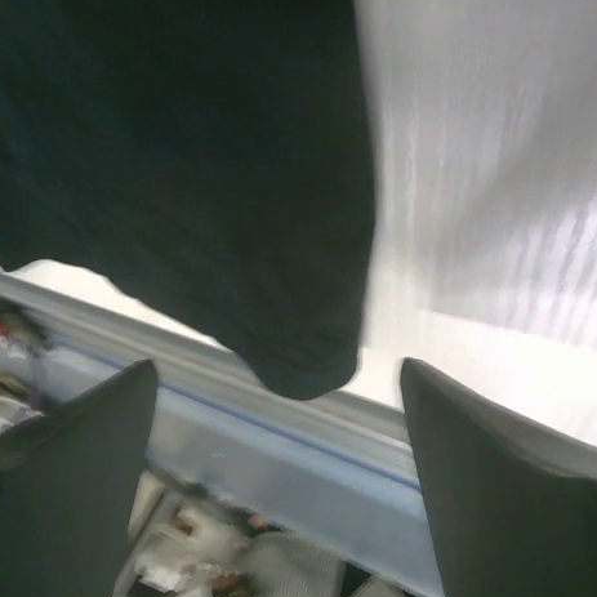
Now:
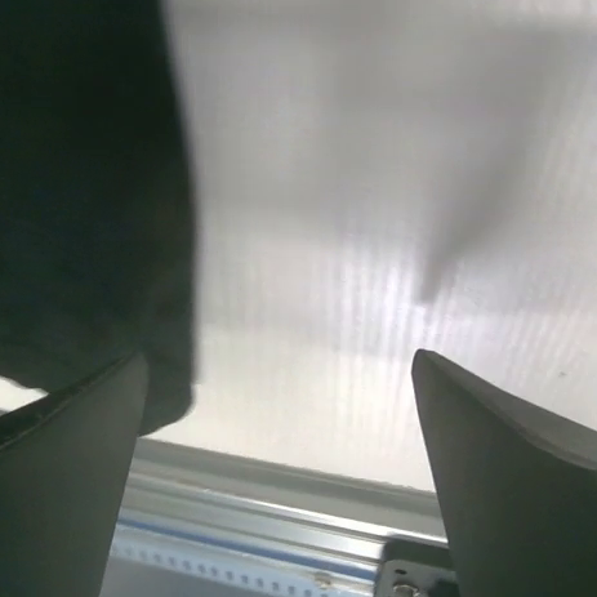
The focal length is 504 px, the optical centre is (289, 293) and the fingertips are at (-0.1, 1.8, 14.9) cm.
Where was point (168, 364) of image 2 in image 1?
[335, 342]
